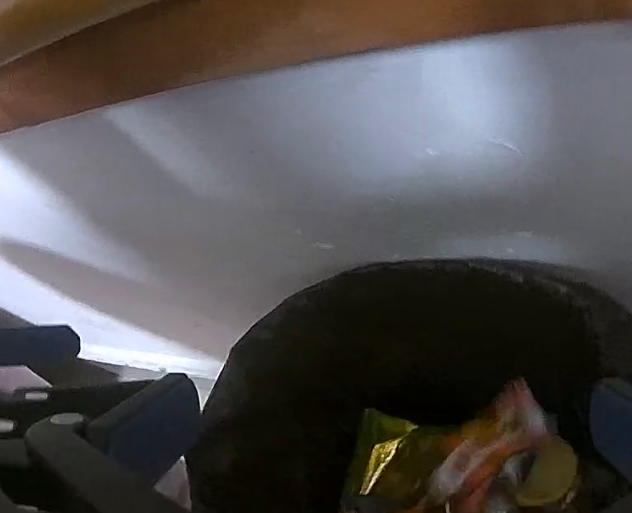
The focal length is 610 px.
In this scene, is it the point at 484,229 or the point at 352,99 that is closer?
the point at 352,99

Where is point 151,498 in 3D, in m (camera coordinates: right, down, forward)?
(-0.021, 0.030, 0.070)

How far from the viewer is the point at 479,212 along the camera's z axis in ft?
0.848

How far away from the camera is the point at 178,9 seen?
0.145m

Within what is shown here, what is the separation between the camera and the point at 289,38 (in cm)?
15.0

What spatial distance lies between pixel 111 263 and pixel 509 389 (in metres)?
0.288

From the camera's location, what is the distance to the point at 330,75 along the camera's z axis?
0.195 metres

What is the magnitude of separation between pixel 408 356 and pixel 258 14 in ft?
0.838

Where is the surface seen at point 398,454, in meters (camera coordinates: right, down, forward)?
(0.051, 0.129, 0.380)

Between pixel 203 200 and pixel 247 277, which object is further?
pixel 247 277

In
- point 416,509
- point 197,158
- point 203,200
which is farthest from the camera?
point 416,509

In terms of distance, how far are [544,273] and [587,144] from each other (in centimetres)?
10.1

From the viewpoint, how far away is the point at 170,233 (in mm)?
355

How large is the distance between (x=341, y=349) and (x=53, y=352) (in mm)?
169

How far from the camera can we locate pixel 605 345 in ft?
0.865

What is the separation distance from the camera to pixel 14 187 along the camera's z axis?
13.45 inches

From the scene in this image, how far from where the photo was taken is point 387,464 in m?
0.379

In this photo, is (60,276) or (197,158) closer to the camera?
(197,158)

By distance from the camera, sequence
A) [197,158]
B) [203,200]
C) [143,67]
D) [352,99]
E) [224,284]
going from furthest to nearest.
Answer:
[224,284] > [203,200] > [197,158] > [352,99] > [143,67]

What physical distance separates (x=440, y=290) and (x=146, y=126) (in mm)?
167

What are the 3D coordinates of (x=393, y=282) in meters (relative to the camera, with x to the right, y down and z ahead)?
(0.041, 0.013, 0.321)

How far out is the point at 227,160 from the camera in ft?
0.860

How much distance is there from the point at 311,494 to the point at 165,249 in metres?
0.187
